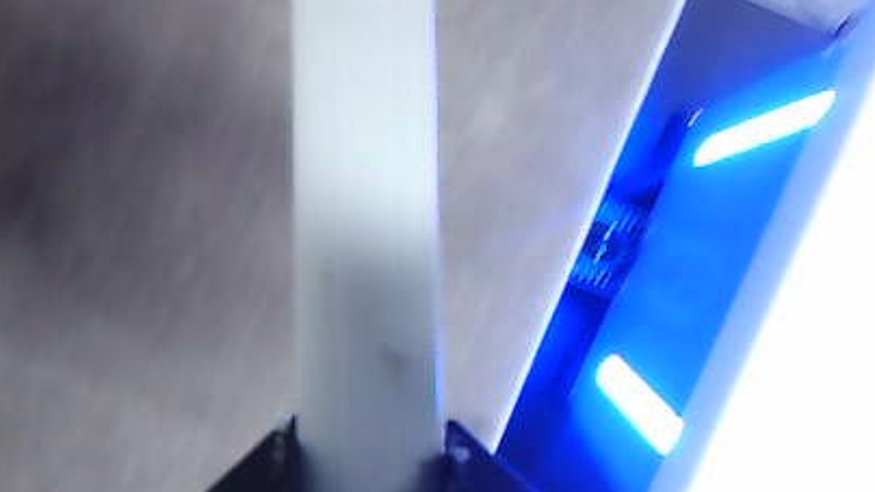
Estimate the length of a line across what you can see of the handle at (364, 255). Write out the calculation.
Physical span ≈ 1.7 cm
Opposite edges: (295, 256), (438, 255)
Span in the image = √((438 − 295)² + (256 − 255)²) = 143 px
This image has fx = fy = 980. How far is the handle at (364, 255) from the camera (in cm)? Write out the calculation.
Depth = focal length × physical span / span in the image = 980 × 1.7 / 143 = 11.7 cm
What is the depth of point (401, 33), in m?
0.114
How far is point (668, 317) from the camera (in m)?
0.756
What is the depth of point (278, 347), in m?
0.246
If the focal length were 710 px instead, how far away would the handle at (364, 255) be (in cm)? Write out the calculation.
Depth = focal length × physical span / span in the image = 710 × 1.7 / 143 = 8.4 cm
